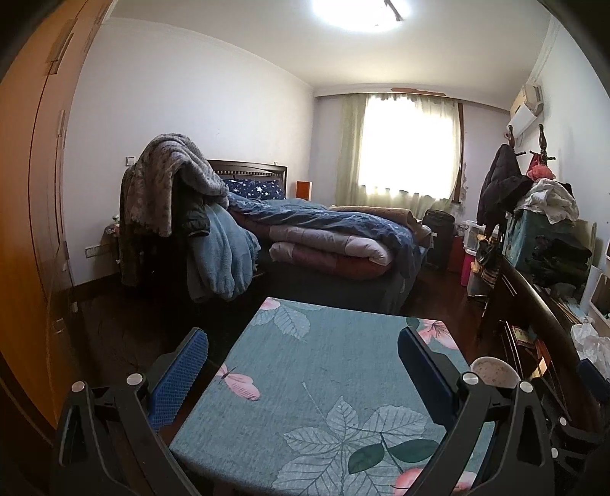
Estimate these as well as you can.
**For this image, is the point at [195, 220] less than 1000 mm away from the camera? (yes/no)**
yes

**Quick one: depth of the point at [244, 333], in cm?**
54.6 cm

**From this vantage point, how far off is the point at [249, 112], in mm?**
2460 mm

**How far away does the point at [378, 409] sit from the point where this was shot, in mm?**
347 mm

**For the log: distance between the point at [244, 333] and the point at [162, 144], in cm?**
65.7 cm

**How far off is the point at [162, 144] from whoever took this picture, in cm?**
60.7 cm

